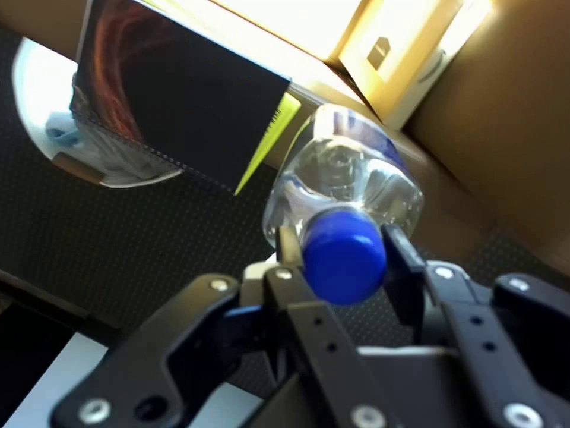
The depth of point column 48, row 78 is 94.0 cm.
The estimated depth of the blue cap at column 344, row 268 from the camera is 16.2 cm.
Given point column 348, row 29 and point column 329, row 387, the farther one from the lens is point column 348, row 29.
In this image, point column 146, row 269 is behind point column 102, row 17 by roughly 101.1 cm.
